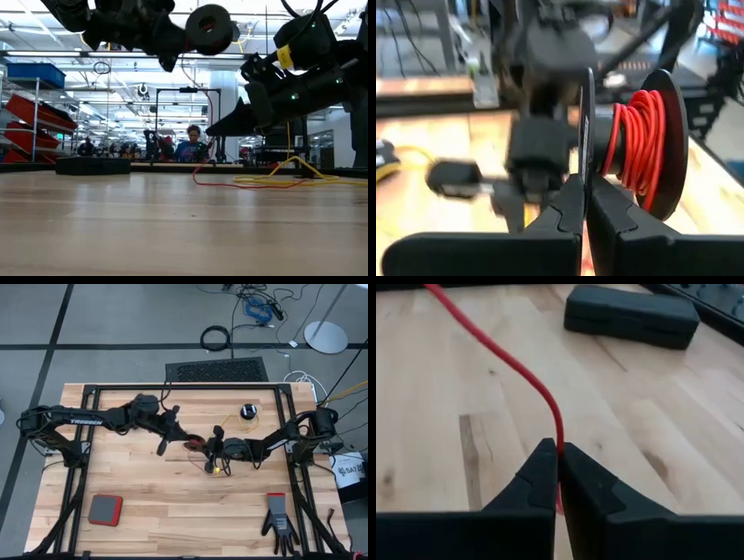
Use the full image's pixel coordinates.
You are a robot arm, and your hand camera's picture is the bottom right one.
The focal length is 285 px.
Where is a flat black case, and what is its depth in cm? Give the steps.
Pixel: (631, 316)
Endpoints: (566, 303), (697, 326)
Span in the image = √((697 − 566)² + (326 − 303)²) = 133 px
Physical span ≈ 15.4 cm
Depth = focal length × physical span / span in the image = 285 × 15.4 / 133 = 33.0 cm
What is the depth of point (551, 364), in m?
0.309
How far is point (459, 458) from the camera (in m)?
0.205
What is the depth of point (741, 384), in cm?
29.4
